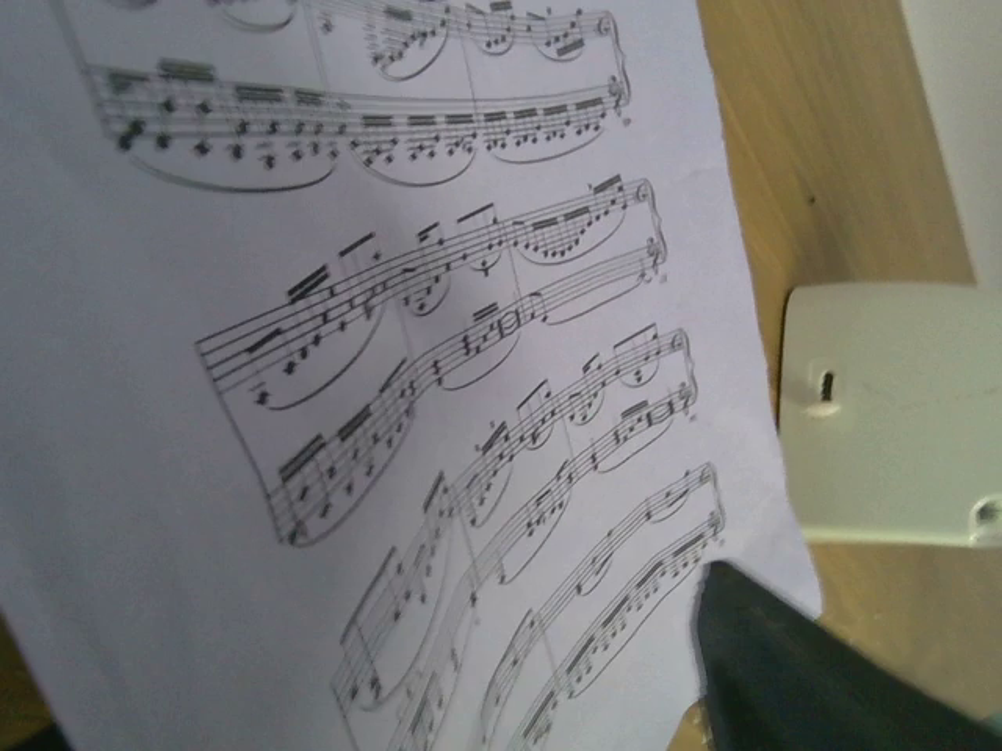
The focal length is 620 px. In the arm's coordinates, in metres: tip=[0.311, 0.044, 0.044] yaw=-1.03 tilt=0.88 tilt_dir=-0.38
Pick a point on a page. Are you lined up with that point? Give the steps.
Page: pixel (387, 431)
Going straight down, the gripper lands at: (381, 563)
Offset right in the image ≈ 0.002 m
Offset up in the image ≈ 0.026 m
Image right, in the arm's axes = (cos(yaw), sin(yaw)) = (cos(-1.03), sin(-1.03)) = (0.515, -0.857)
Image up, in the arm's axes = (-sin(yaw), cos(yaw)) = (0.857, 0.515)
Move = offset right · image right + offset up · image up = 0.002 · (0.515, -0.857) + 0.026 · (0.857, 0.515) = (0.023, 0.012) m
Target = tip + move = (0.311, 0.044) + (0.023, 0.012) = (0.334, 0.056) m
Distance to move = √(0.023² + 0.012²) = 0.026 m
Lined up (within 0.02 m)? 0.026 ≥ 0.02, so no
